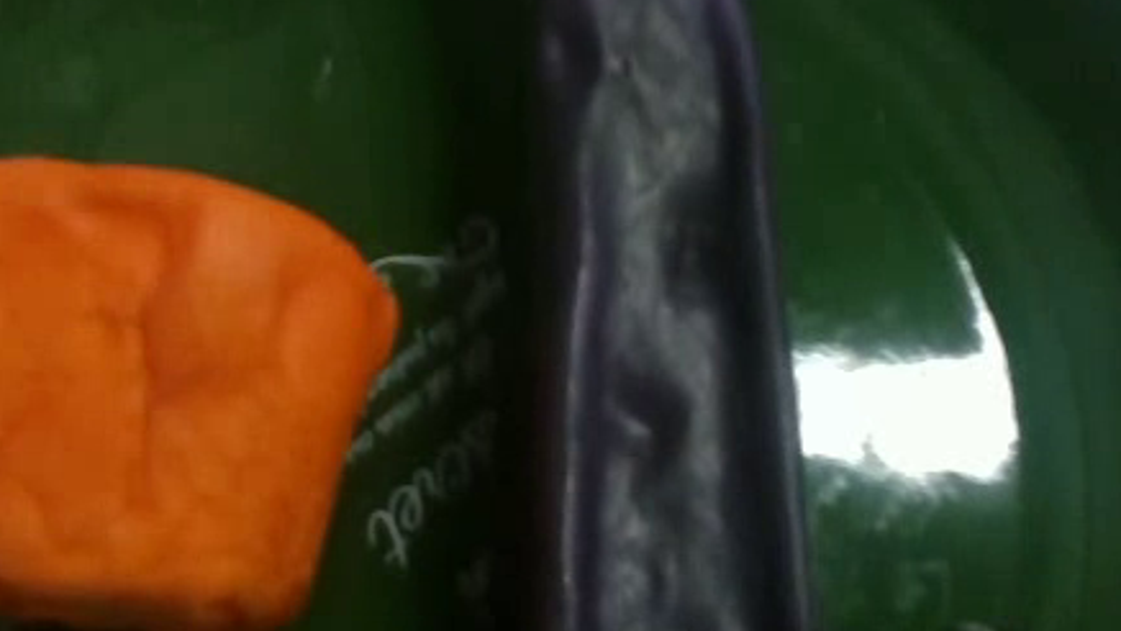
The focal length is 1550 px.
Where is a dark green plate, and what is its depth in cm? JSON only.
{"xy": [1040, 103], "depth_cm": 22.6}
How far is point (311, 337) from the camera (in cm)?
18.0
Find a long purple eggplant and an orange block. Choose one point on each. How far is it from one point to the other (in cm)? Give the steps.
Long purple eggplant: at (652, 383), depth ≈ 17.7 cm
Orange block: at (116, 398), depth ≈ 17.3 cm
Offset across the image ≈ 6.0 cm
Depth offset = 17.7 − 17.3 = 0.4 cm
Distance = √(offset across the image² + depth offset²) = √(6.0² + 0.4²) = 6.0 cm
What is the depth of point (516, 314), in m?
0.222
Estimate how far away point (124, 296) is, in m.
0.175
